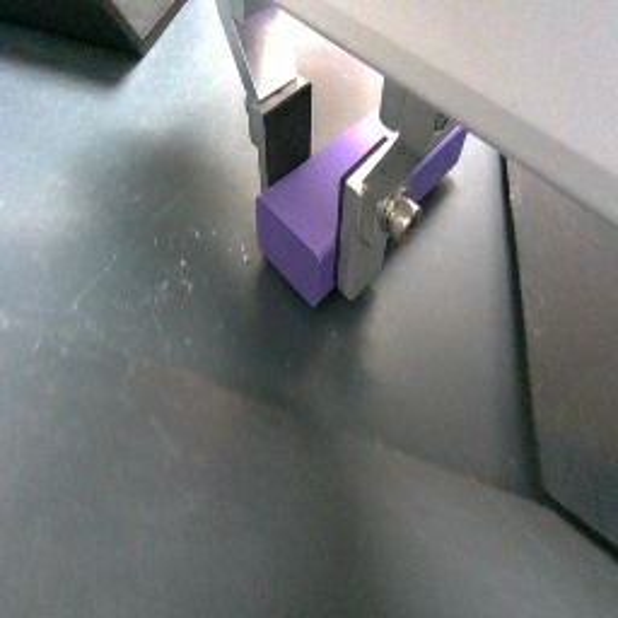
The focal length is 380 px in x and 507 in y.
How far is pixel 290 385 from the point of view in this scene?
13.0cm

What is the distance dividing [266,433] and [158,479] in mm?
32

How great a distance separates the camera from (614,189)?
55mm

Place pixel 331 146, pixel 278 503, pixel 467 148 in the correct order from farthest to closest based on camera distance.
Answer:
1. pixel 467 148
2. pixel 331 146
3. pixel 278 503

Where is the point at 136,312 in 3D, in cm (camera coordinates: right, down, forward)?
(-6.1, 0.1, 13.9)

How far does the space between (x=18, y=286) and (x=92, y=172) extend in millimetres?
52

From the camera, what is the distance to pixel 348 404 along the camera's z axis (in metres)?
0.128

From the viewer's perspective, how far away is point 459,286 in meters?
0.155

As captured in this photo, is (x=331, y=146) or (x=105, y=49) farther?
(x=105, y=49)

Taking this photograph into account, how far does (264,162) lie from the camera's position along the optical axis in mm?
146

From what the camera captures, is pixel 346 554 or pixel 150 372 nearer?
pixel 346 554

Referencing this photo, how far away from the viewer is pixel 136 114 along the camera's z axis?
19.3 cm

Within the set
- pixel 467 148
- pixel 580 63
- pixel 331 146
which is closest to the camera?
pixel 580 63

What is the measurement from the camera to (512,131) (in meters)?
0.062

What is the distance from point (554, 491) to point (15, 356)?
151mm

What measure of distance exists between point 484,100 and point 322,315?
0.088m

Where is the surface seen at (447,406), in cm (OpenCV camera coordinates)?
(5.0, 2.5, 13.0)

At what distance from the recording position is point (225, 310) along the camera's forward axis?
0.467 feet

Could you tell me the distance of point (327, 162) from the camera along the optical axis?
15.5 cm

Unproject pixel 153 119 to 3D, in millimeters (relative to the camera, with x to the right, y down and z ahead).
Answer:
(-77, -73, 193)

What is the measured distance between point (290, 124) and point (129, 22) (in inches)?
5.78

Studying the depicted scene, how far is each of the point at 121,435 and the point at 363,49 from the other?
0.265 feet

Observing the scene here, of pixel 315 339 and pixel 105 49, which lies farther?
pixel 105 49
